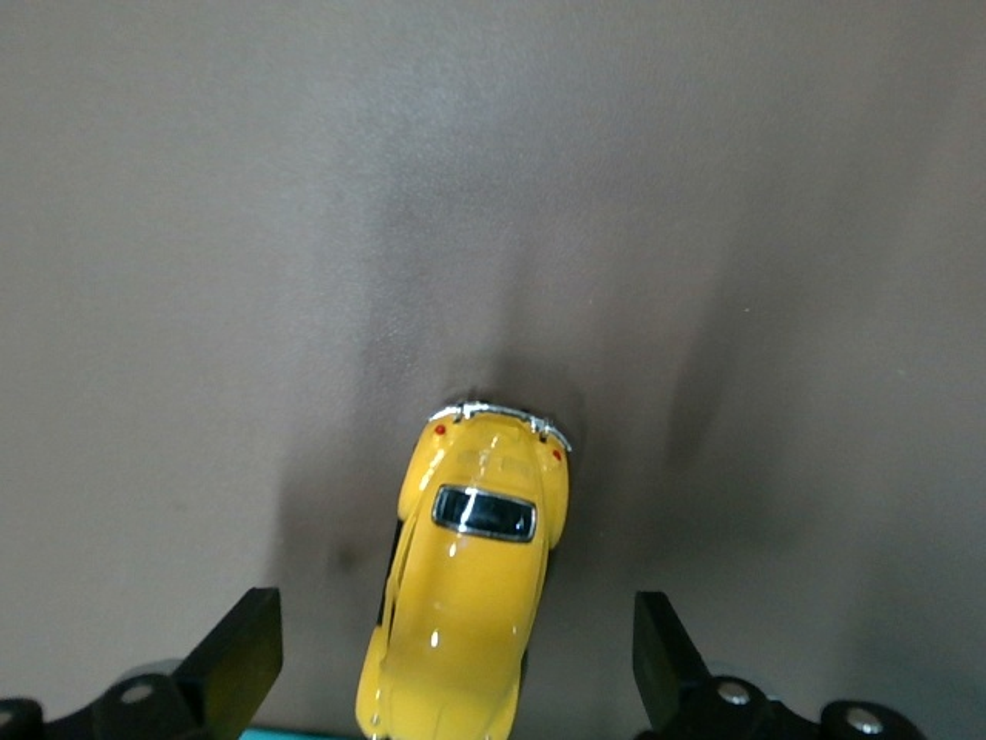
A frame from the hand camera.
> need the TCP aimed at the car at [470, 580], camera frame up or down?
Up.
